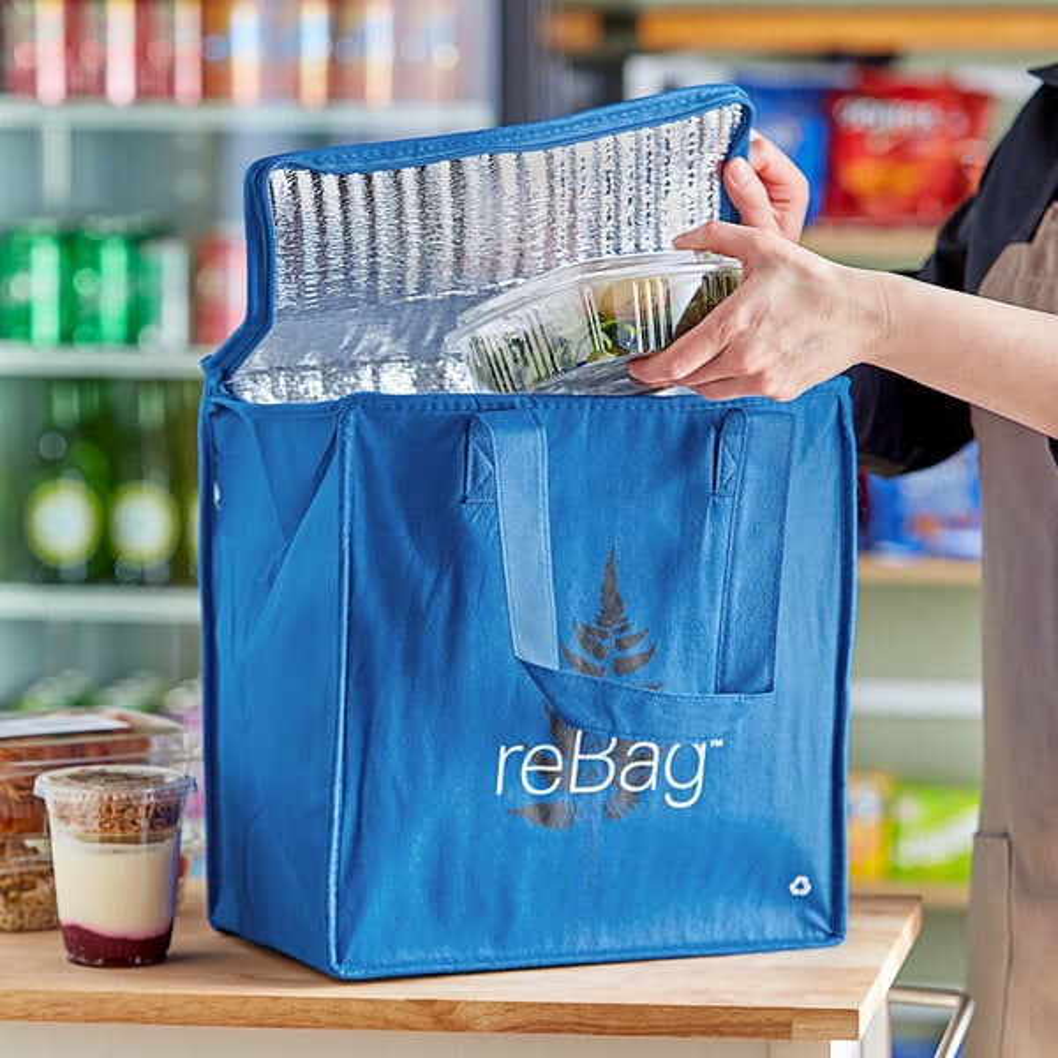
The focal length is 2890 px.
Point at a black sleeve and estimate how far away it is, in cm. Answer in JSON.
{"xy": [912, 404], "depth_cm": 196.7}
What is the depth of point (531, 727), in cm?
156.2
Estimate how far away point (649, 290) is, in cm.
155.0
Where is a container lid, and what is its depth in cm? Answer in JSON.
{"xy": [588, 279], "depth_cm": 156.7}
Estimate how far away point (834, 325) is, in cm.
153.2
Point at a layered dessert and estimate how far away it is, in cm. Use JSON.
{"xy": [115, 859], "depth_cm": 158.5}
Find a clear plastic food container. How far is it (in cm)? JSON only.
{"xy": [591, 321], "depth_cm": 157.4}
